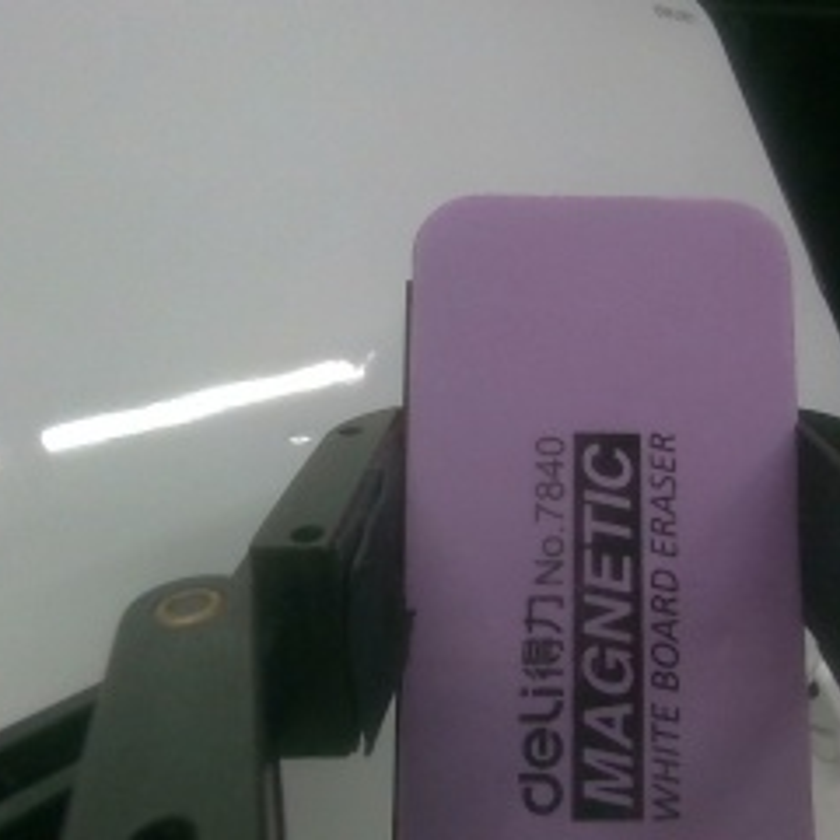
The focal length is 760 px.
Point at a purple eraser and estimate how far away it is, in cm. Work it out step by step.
Pixel: (600, 708)
Edge pixels: (407, 517), (796, 517)
Apparent size = 796 − 407 = 389 px
Physical size ≈ 4.9 cm
Distance from the camera = focal length × physical size / apparent size = 760 × 4.9 / 389 = 9.6 cm
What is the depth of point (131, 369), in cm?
16.0
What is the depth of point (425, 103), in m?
0.23
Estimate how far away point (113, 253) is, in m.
0.17
